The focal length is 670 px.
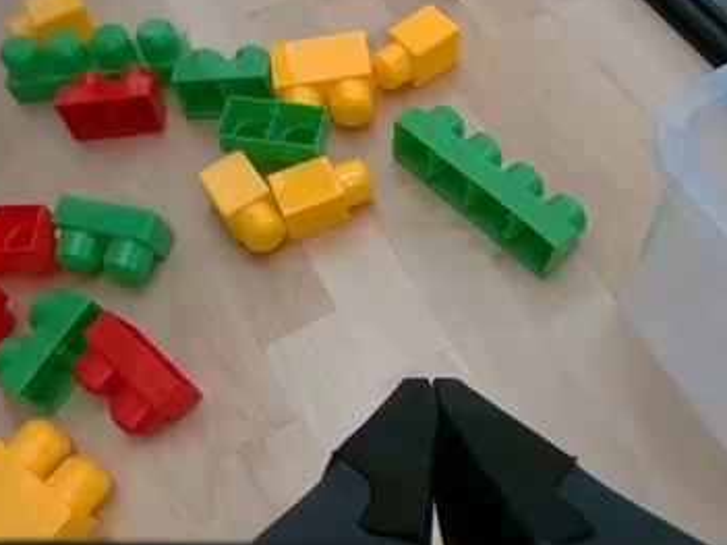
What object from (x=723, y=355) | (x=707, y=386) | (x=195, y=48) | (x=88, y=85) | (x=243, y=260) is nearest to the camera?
(x=723, y=355)

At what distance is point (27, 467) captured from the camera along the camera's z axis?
332 mm

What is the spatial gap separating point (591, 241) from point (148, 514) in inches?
11.37

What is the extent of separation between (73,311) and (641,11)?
1.392 feet

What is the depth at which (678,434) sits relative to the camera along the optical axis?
34.0 cm

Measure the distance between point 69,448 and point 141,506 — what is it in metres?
0.049

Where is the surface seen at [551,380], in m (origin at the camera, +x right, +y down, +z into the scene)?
(0.102, 0.058, 0.358)

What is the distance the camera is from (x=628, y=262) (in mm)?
386

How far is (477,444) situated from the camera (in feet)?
0.256

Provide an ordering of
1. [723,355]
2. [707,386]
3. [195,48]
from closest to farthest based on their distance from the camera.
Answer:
1. [723,355]
2. [707,386]
3. [195,48]

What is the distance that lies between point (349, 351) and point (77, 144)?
244 millimetres

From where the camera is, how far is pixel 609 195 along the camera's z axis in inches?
15.98

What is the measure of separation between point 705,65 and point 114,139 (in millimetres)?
402

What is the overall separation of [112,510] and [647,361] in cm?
29.4

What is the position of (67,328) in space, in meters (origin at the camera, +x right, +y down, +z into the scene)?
(-0.159, 0.030, 0.359)

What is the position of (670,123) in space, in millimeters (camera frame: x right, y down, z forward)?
(114, -56, 248)

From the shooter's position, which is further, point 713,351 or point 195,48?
point 195,48

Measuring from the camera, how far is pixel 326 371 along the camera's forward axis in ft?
1.212

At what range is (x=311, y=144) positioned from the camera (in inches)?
16.20

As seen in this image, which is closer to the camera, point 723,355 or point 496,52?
point 723,355

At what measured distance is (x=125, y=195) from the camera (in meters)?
0.435

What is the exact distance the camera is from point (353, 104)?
1.390 feet

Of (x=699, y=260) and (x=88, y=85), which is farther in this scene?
(x=88, y=85)
